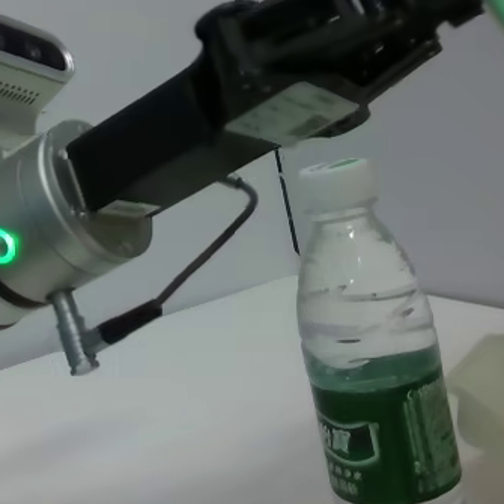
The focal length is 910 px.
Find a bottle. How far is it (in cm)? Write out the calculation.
Location: (370, 345)
Opposite edges: (307, 369), (436, 345)
Span in pixels = sqrt((436 - 307)^2 + (369 - 345)^2) = 131 px
Physical span: about 5.6 cm
Distance = focal length * physical span / span in pixels = 910 * 5.6 / 131 = 38.9 cm
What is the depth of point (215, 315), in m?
0.888
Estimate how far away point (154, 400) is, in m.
0.685
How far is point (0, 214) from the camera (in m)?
0.340
